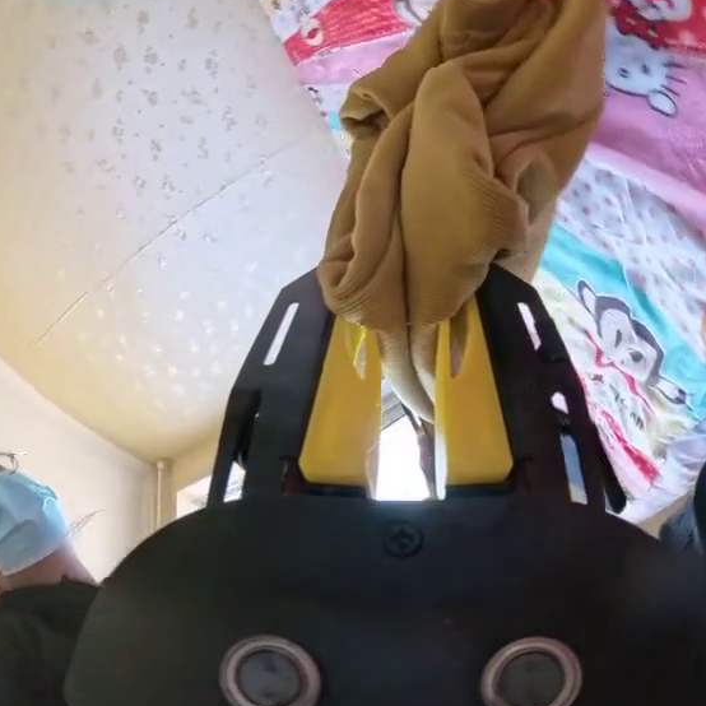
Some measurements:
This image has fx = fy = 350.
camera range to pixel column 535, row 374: 7.4 cm
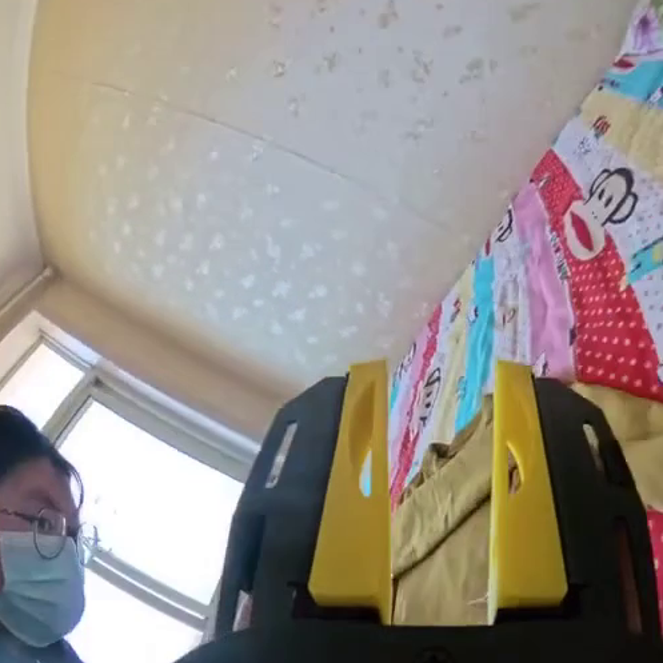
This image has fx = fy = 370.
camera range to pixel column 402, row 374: 141.3 cm
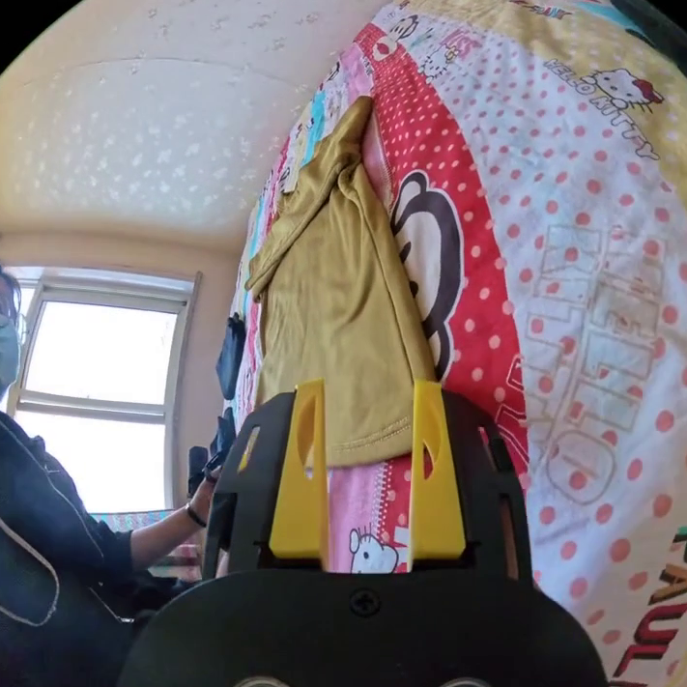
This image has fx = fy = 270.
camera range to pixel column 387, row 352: 20.4 cm
